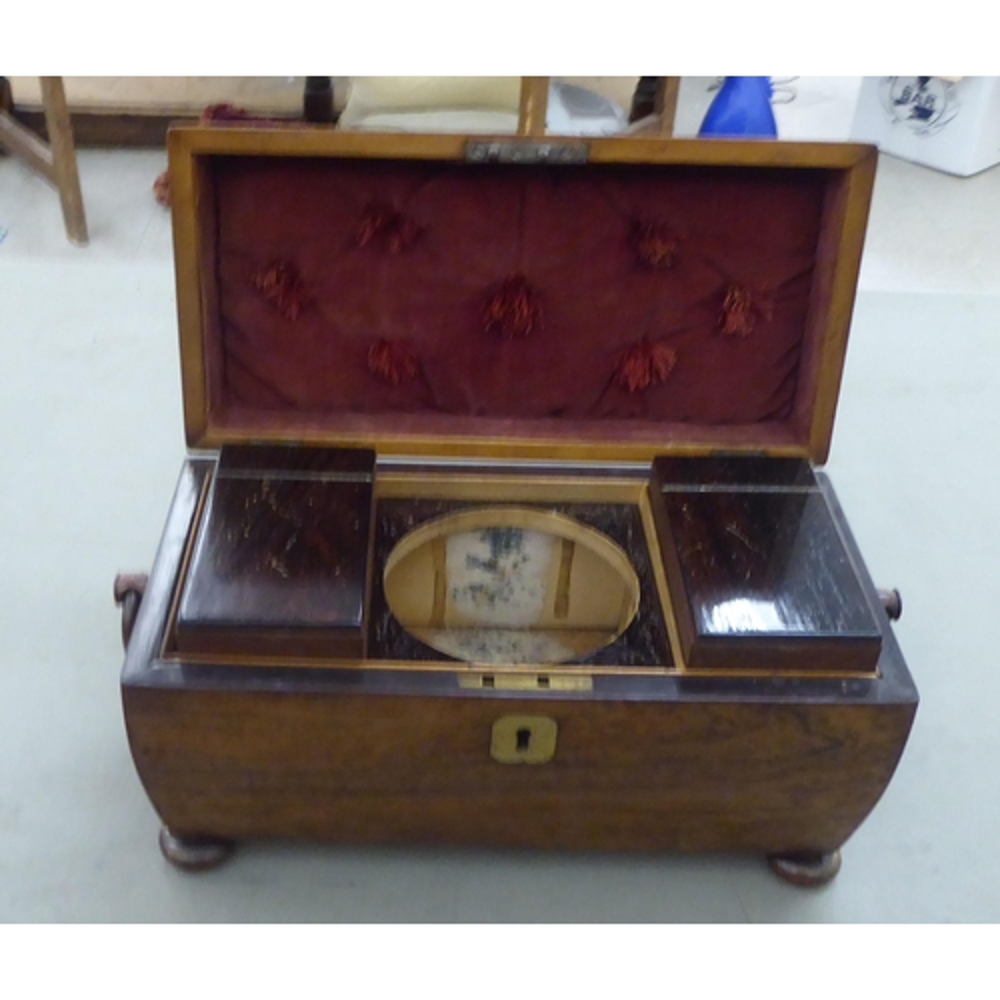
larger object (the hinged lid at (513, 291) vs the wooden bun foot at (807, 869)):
The hinged lid.
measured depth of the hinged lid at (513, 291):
74 centimetres.
